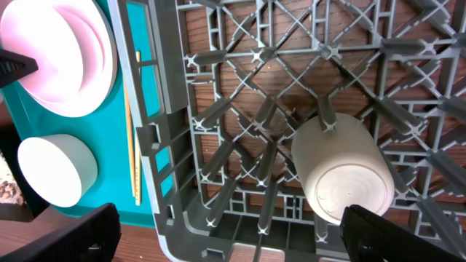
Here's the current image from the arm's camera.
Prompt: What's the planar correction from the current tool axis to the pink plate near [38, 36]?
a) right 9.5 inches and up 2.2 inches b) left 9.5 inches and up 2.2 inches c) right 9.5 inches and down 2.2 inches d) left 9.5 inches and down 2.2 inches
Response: b

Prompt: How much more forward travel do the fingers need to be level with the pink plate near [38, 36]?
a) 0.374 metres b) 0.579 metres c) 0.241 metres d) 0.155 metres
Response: c

